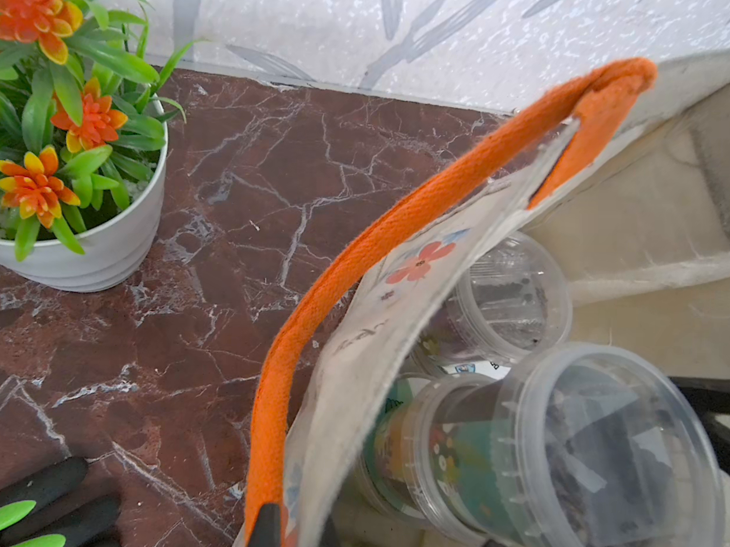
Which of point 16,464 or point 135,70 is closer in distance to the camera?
point 135,70

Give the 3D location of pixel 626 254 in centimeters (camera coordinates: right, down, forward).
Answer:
(12.3, -0.8, 22.0)

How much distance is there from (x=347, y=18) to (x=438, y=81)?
14.2 cm

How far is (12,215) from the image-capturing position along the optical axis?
166 millimetres

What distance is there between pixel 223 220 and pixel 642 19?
0.488 meters

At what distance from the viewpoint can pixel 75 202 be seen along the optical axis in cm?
16.9

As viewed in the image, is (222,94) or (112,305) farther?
(222,94)

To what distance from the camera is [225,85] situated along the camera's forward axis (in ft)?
1.262

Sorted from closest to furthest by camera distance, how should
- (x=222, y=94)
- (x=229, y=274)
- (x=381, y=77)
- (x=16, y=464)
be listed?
(x=16, y=464), (x=229, y=274), (x=222, y=94), (x=381, y=77)

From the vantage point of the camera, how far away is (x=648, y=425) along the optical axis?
14.2 centimetres

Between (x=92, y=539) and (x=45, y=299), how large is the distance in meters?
0.158

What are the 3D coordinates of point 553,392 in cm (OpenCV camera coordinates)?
(5.7, 3.5, 13.3)

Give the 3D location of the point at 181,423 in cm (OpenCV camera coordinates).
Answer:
(-13.3, 10.2, 26.2)

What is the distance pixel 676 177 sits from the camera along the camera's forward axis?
0.189 m

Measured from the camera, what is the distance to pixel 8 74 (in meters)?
0.141

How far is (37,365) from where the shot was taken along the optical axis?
0.773ft

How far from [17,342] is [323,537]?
283 mm

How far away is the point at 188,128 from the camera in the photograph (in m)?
0.351

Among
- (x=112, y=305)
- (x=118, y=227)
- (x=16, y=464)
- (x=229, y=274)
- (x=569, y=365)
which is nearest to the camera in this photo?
(x=569, y=365)

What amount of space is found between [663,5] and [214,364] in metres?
0.565

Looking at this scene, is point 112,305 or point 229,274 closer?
point 112,305

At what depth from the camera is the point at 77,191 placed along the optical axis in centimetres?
17.2

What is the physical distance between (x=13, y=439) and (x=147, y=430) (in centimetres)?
8.3
